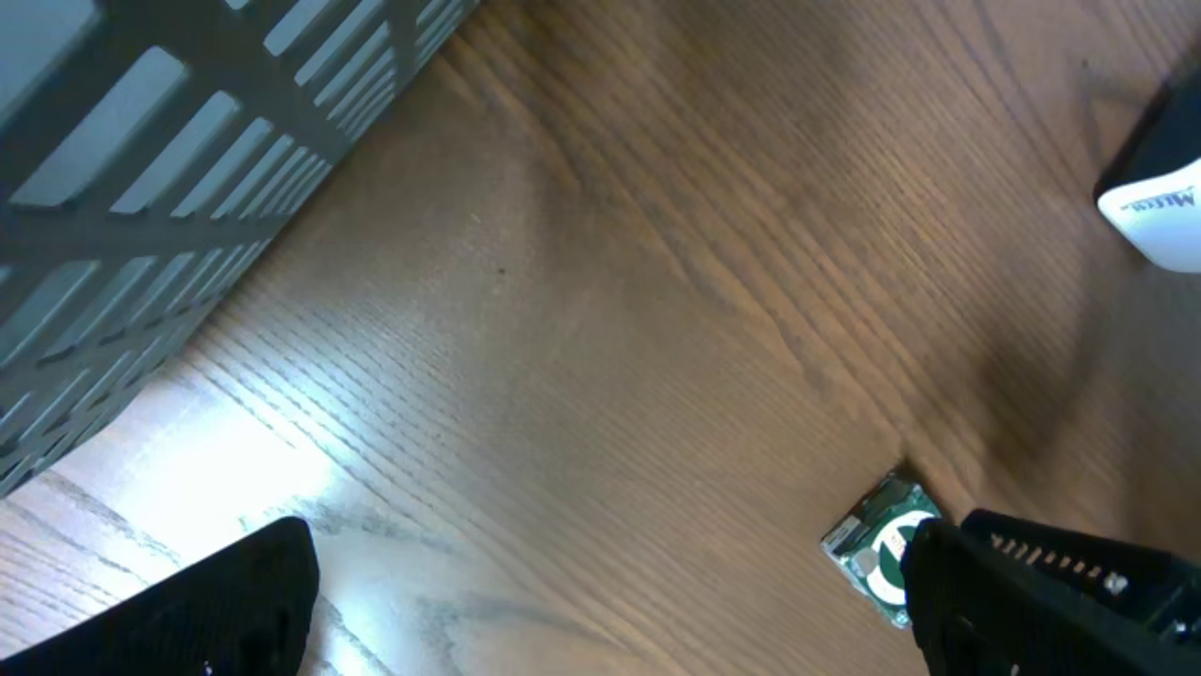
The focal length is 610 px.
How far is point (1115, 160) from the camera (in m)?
0.38
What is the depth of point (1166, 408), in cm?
41.4
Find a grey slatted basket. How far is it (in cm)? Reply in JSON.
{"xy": [190, 106], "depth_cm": 11.0}
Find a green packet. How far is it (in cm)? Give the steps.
Position in the image: (866, 543)
Opposite edges: (858, 590), (937, 507)
Apparent size = sqrt((937 - 858)^2 + (590 - 507)^2) = 115 px
Physical size: about 6.6 cm
Depth = focal length * physical size / apparent size = 610 * 6.6 / 115 = 35.0 cm
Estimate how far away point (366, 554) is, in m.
0.30
